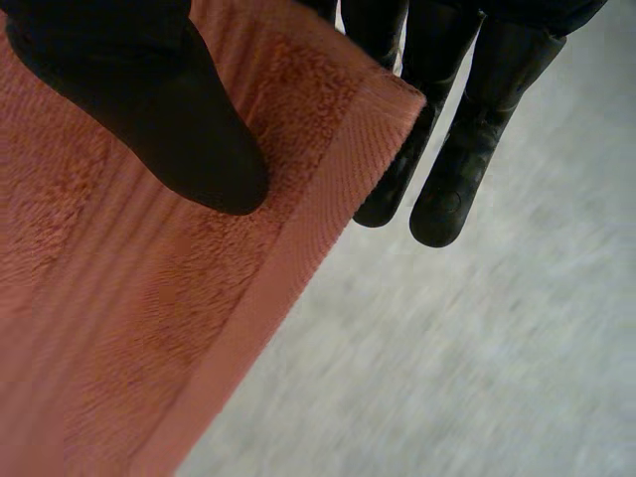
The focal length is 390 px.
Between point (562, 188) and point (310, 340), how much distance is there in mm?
536

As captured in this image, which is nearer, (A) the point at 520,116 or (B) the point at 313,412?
(B) the point at 313,412

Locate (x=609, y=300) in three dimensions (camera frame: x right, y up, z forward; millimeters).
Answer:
(514, -114, 675)

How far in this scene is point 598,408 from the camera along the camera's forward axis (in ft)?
2.044

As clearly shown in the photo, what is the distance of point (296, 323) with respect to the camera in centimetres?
54.2

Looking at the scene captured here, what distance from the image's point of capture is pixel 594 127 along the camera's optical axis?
0.749m

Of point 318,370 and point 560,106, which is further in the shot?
point 560,106

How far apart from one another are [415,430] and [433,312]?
0.169 metres

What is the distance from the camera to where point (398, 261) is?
0.603 m

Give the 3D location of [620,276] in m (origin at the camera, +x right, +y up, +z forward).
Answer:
(0.545, -0.074, 0.690)

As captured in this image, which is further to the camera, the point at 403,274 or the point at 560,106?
the point at 560,106

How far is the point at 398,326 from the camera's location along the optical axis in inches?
22.69

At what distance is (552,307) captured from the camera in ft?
2.115

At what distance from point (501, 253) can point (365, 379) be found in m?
0.310

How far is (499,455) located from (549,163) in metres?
0.500

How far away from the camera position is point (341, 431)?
1.709 feet

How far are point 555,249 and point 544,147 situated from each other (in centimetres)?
19.0

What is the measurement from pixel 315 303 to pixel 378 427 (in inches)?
7.44

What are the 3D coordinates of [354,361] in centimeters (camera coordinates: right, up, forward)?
(5.6, -17.6, 54.8)

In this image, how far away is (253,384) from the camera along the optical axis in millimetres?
510

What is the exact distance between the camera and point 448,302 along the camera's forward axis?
60.5cm
